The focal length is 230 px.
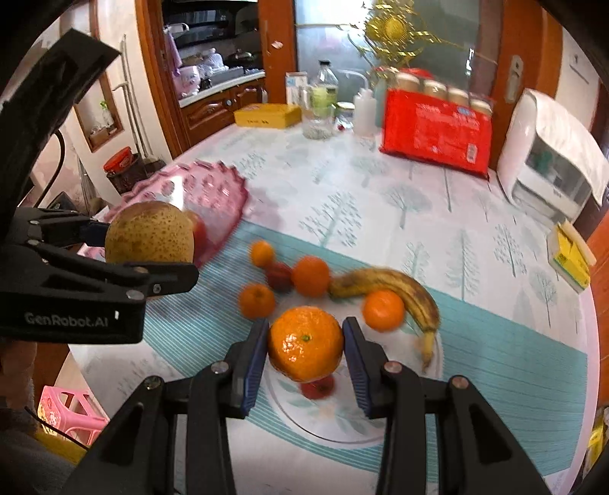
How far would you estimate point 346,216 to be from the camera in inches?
13.82

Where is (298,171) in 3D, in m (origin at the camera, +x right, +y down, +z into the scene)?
(-0.014, -0.179, 0.433)

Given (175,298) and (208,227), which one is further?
(208,227)

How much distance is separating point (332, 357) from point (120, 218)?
143mm

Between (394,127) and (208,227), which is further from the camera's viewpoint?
(394,127)

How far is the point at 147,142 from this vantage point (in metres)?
1.126

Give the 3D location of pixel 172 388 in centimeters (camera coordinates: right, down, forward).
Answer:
(-4.7, 4.5, 6.4)

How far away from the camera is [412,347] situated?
228 millimetres

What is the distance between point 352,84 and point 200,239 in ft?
2.076

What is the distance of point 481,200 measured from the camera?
1.267ft

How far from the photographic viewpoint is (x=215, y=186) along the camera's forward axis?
34.0cm

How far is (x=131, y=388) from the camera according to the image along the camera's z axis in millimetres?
194

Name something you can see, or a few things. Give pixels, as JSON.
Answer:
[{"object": "white plate", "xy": [381, 427]}]

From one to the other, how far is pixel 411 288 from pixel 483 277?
0.507 feet

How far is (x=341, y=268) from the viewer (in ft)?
0.964

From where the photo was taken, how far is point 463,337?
0.745 feet

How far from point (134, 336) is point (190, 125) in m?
1.543

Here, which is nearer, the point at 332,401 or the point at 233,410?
the point at 233,410
